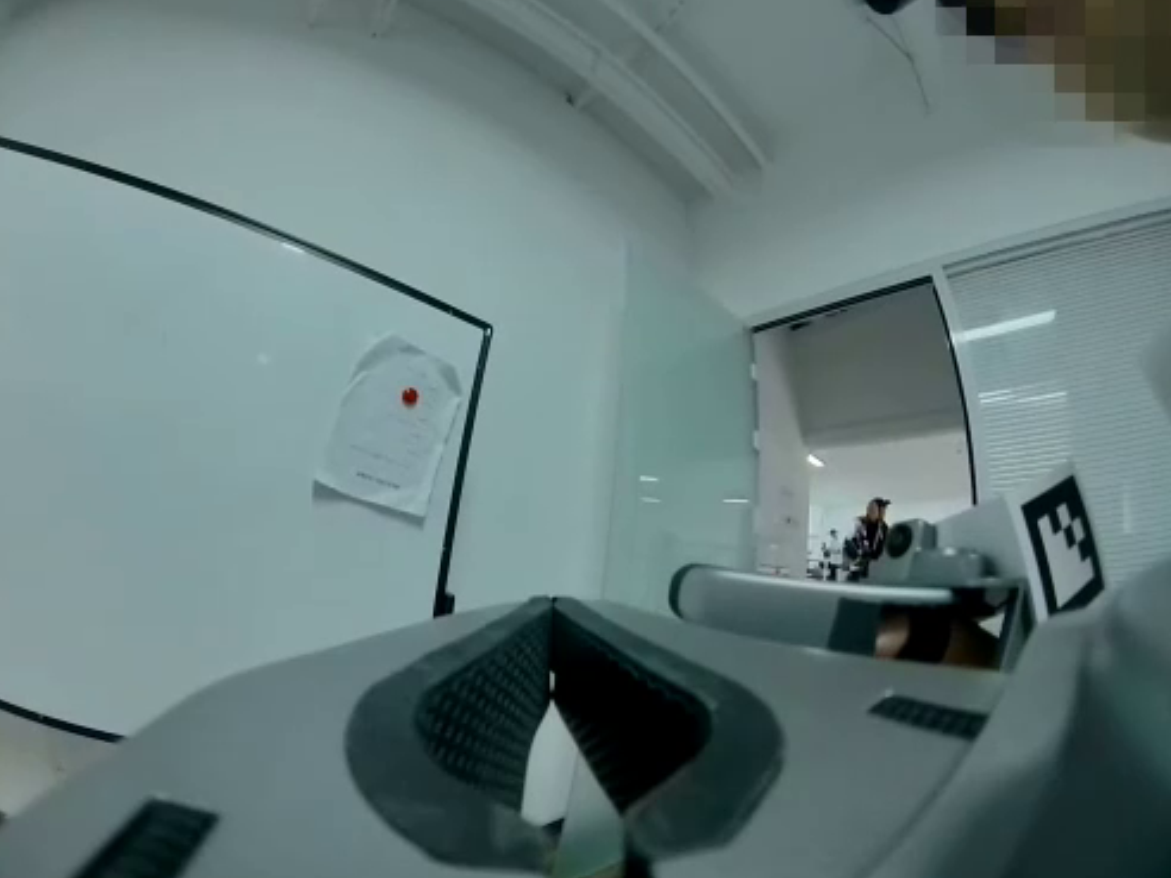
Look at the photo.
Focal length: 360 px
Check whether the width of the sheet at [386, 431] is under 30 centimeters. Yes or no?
Yes.
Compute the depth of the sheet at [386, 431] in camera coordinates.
I'd say 0.601 meters.
